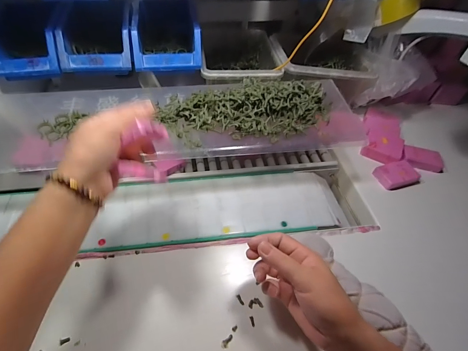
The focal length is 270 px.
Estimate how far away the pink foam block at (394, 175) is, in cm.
50.8
